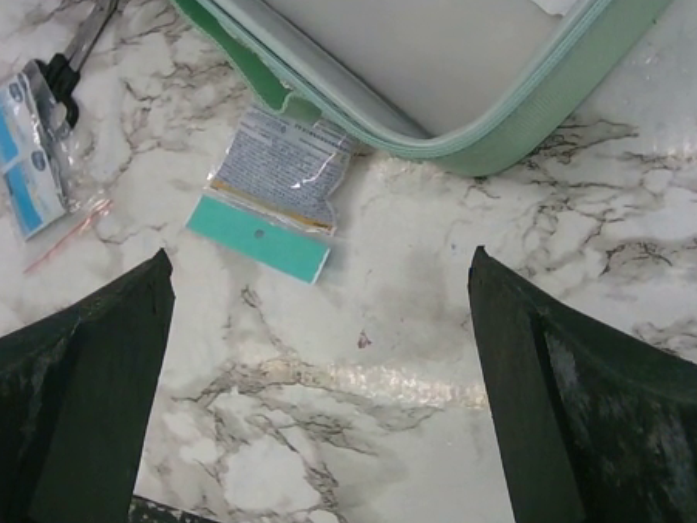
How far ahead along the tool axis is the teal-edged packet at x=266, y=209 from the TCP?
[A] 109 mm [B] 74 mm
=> A
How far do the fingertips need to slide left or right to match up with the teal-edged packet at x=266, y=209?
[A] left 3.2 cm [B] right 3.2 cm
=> A
